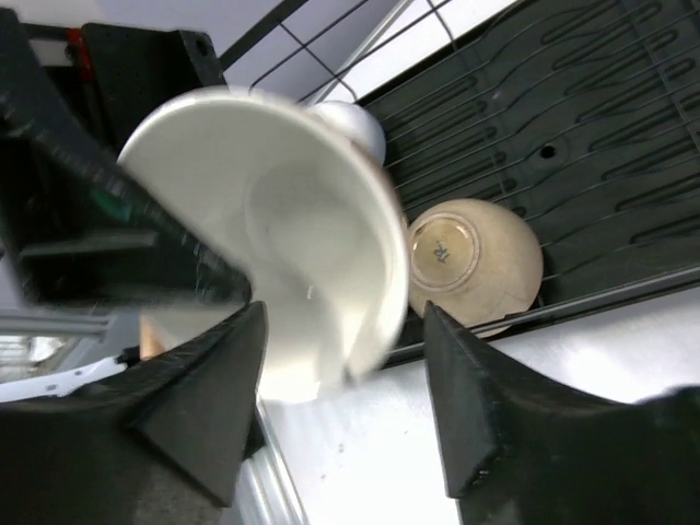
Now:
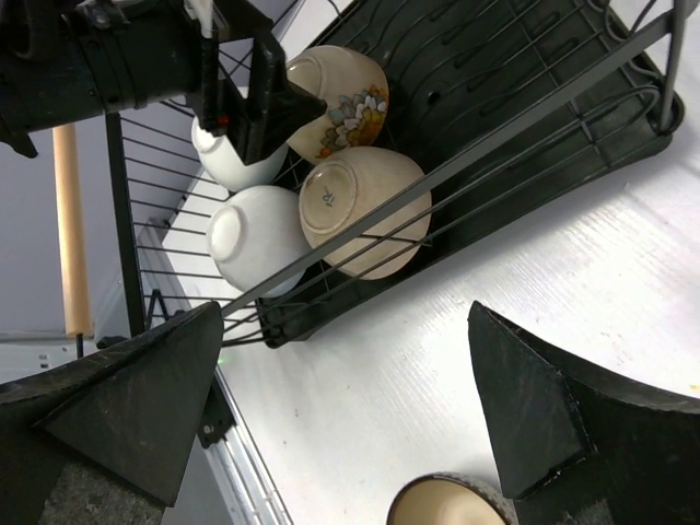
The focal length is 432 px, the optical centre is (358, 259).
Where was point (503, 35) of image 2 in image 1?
[639, 102]
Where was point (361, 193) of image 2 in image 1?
[484, 254]
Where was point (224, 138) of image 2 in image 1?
hidden
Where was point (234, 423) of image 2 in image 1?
[266, 445]
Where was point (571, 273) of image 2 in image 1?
[681, 366]
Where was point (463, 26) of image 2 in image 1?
[591, 83]
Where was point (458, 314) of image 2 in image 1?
hidden
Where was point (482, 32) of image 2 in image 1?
[614, 94]
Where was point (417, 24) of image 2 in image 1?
[536, 70]
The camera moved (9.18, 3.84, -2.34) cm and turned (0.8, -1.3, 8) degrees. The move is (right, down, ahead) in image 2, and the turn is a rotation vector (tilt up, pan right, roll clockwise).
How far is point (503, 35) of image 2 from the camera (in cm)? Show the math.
In image 1: (639, 102)
Lens distortion: small
Without the rotation = (639, 102) rotated by (-0.8, 1.3, -8) degrees = (627, 68)
Shift in x = 627 - 503 = 124 px
Pixels from centre = 627 - 358 = 269 px
Depth = (focal length · move right - pixels from centre · move ahead) / shift = (432 · 9.18 - 269 · (-2.34)) / 124 = (3965.76 - (-629.46)) / 124 = 4595.22 / 124 = 37.1 cm
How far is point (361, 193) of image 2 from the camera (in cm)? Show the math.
In image 1: (484, 254)
Lens distortion: small
Without the rotation = (484, 254) rotated by (-0.8, 1.3, -8) degrees = (493, 242)
Shift in x = 493 - 361 = 132 px
Pixels from centre = 493 - 358 = 135 px
Depth = (focal length · move right - pixels from centre · move ahead) / shift = (432 · 9.18 - 135 · (-2.34)) / 132 = (3965.76 - (-315.9)) / 132 = 4281.66 / 132 = 32.4 cm
